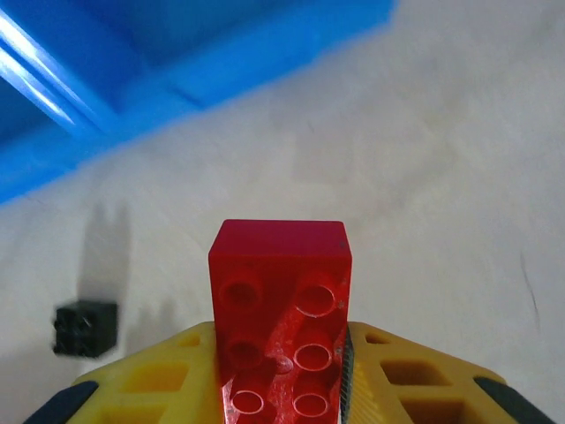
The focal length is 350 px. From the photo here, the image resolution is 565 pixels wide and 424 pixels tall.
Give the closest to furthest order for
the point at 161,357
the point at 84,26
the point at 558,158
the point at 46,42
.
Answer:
1. the point at 161,357
2. the point at 46,42
3. the point at 84,26
4. the point at 558,158

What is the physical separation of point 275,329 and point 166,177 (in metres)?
0.168

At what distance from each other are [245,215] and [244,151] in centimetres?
4.0

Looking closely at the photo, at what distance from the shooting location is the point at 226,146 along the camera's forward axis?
21.8 cm

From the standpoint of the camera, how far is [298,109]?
210 mm

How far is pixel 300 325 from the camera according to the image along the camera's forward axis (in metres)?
0.080

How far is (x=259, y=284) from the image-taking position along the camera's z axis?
0.076 m

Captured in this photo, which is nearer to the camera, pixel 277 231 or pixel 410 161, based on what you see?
pixel 277 231

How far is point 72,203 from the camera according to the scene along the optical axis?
0.770 feet

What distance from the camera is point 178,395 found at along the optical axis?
59mm

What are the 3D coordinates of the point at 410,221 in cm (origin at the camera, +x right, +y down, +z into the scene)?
(7.7, 0.5, 20.2)

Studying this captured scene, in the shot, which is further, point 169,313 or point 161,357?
point 169,313

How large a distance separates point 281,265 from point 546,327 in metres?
0.198

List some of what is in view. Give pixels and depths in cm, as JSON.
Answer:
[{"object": "held red brick", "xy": [281, 283], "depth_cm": 7.7}]

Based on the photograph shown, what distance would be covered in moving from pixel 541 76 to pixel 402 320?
15.7 cm

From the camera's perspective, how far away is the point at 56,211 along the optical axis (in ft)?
0.776

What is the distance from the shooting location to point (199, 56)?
160 mm

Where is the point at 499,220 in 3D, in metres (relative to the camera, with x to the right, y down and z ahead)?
(0.125, 0.004, 0.195)
